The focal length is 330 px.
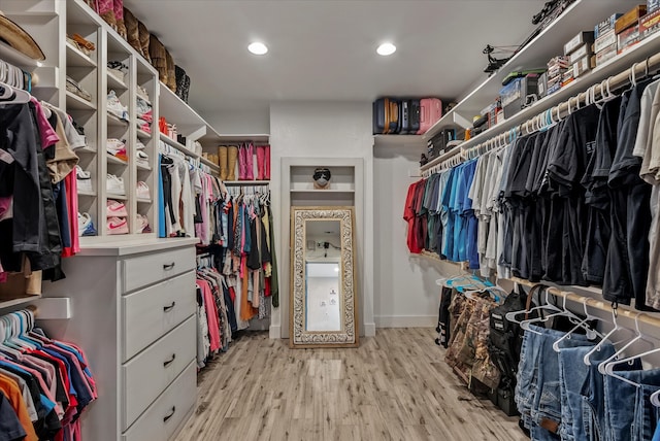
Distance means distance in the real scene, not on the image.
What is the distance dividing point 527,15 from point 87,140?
2.82 meters

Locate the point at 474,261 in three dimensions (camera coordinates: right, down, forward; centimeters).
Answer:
(108, 30, 244)

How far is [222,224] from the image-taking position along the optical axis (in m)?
3.37

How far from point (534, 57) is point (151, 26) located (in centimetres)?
258

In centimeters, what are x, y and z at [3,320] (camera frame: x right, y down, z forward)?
(-123, 38, 123)

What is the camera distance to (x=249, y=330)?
12.5ft

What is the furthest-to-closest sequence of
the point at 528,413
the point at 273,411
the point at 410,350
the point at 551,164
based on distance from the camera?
the point at 410,350, the point at 273,411, the point at 528,413, the point at 551,164

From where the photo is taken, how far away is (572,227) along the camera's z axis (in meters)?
1.49

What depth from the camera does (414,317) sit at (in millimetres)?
3996

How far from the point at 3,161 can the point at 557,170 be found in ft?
7.11

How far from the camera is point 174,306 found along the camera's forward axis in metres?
1.88

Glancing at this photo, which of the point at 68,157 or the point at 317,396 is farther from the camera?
the point at 317,396

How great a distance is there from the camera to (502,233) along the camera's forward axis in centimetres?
204

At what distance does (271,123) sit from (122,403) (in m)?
2.95

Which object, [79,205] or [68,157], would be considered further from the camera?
[79,205]

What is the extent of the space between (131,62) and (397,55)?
1956mm

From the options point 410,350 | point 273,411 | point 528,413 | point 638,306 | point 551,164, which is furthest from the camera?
point 410,350

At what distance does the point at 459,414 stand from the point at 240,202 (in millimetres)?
2689

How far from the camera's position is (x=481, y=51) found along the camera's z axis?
2.65 m

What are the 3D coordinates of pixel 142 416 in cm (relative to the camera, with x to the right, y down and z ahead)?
(-88, 92, 154)

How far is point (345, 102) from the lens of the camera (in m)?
3.70

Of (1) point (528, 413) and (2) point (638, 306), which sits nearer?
(2) point (638, 306)

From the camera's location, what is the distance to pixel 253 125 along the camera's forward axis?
4012 millimetres
